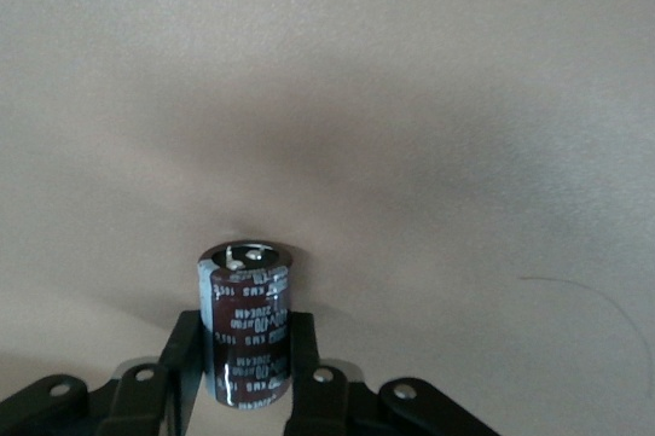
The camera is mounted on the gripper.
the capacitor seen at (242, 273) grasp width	26mm
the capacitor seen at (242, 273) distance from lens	139mm
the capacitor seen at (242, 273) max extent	52mm
